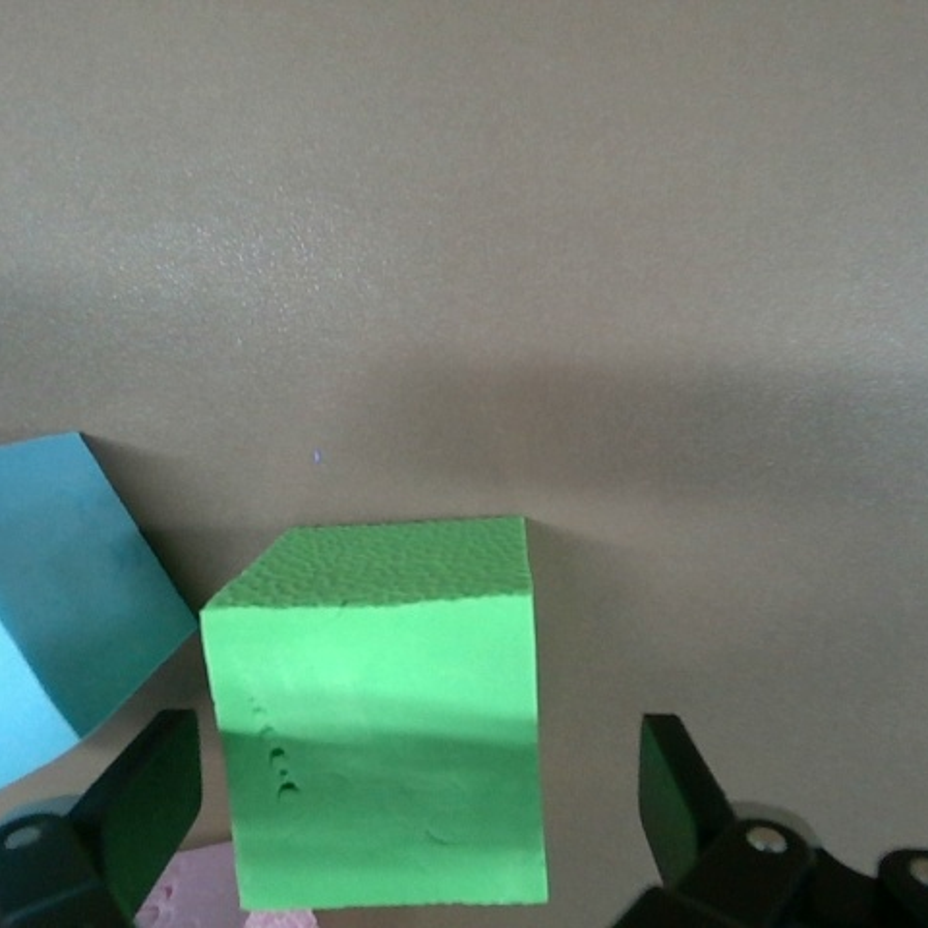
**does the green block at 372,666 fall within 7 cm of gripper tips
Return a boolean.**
True

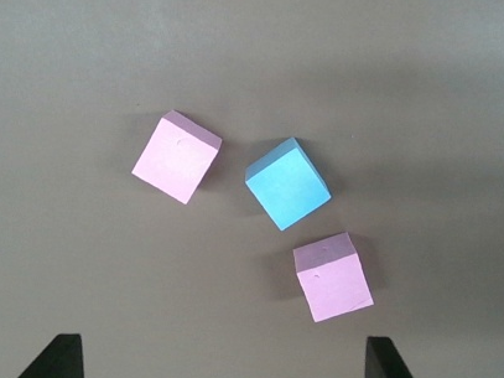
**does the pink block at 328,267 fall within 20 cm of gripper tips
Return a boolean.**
False

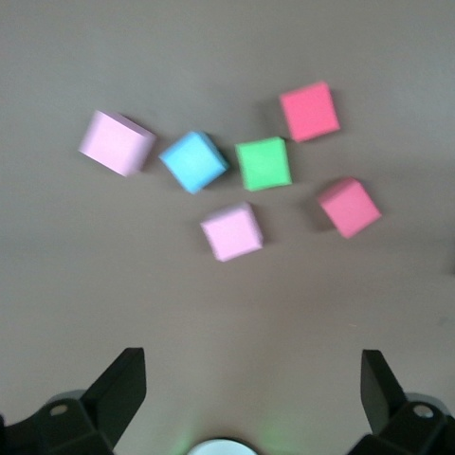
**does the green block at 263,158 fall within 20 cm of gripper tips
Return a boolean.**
False

